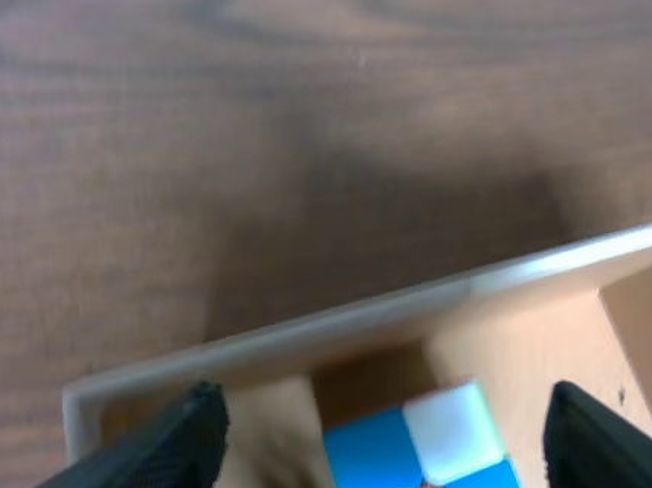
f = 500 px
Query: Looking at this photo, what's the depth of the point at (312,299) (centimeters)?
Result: 21.1
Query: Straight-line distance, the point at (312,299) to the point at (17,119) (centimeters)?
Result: 15.7
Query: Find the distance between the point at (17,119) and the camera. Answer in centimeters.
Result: 23.6
